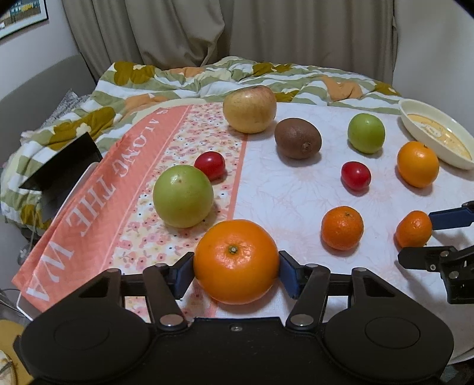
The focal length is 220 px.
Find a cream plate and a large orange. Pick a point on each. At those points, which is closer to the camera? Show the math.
Cream plate: at (408, 106), depth ≈ 30.2 cm
Large orange: at (236, 257), depth ≈ 12.5 cm
Compare the depths: 12.5 < 30.2
Answer: large orange
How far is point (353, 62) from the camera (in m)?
1.132
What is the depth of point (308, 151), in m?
0.225
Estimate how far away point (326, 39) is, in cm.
102.7
